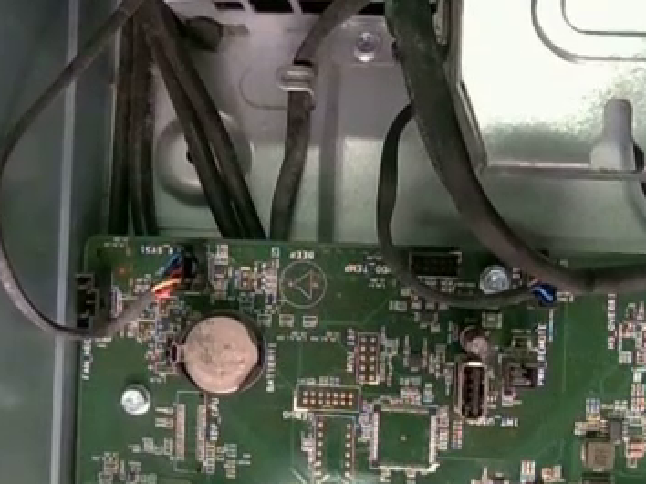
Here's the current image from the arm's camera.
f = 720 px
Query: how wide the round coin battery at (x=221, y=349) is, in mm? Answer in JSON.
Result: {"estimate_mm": 22}
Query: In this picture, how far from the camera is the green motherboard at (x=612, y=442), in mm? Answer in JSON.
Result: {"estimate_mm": 186}
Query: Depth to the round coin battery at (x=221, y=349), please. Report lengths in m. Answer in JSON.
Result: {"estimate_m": 0.187}
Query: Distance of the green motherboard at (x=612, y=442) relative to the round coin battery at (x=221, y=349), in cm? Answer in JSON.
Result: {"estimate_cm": 10.4}
